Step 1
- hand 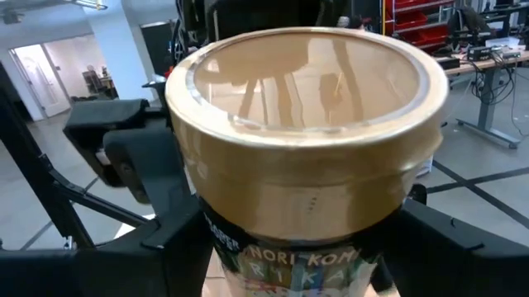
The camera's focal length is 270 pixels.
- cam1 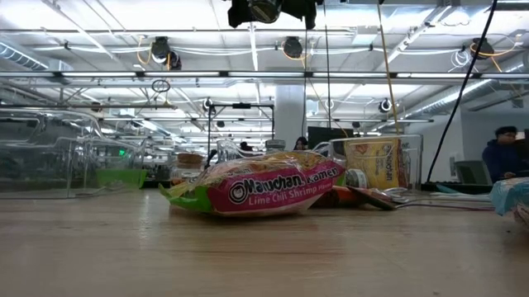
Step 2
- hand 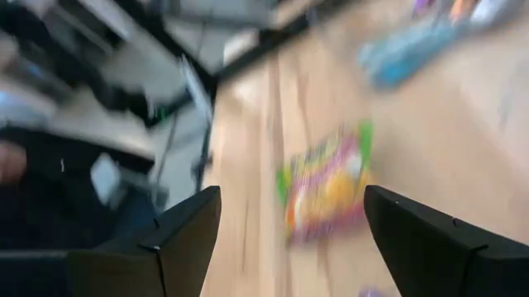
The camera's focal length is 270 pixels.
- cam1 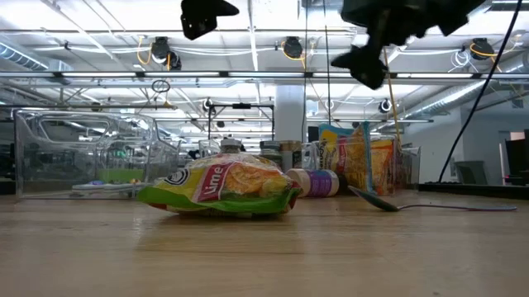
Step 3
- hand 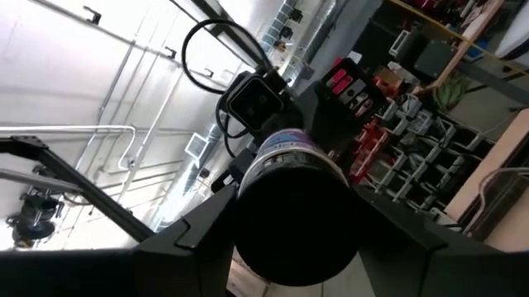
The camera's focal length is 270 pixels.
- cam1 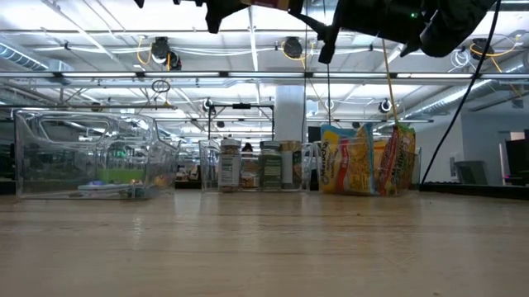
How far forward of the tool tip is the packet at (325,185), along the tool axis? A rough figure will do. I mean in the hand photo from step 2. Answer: 16 centimeters
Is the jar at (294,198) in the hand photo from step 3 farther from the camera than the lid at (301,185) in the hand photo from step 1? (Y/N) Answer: Y
